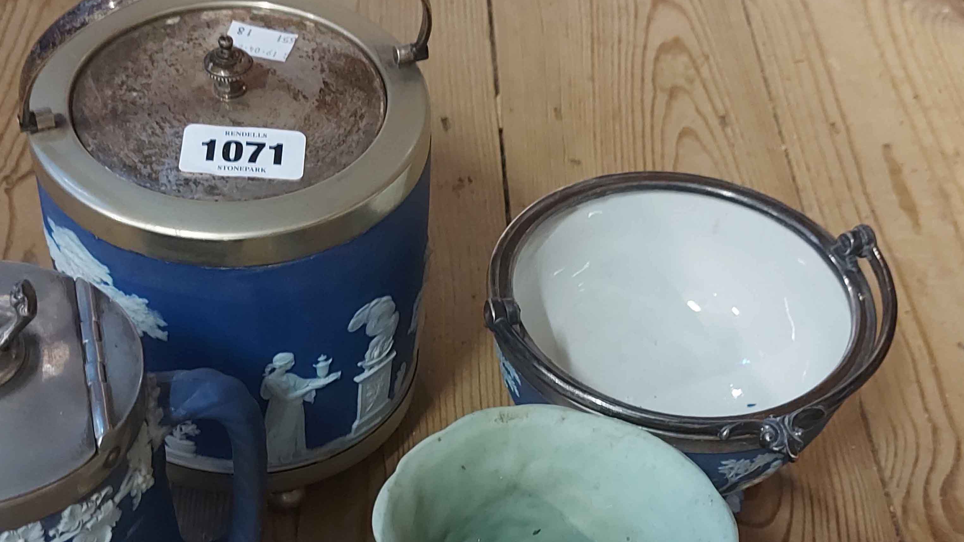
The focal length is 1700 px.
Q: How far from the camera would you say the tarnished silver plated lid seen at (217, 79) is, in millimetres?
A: 588
